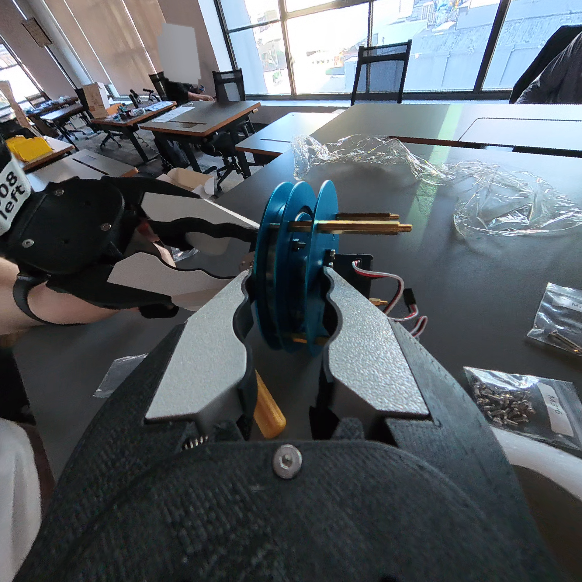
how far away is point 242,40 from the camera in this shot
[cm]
Around 374.0 cm.
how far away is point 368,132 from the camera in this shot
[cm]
Around 45.9 cm.
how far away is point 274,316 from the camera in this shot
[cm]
Around 12.8 cm.
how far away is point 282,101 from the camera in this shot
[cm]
Around 392.4 cm.
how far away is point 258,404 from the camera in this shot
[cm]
Around 16.9 cm.
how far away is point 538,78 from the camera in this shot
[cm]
Around 137.9 cm.
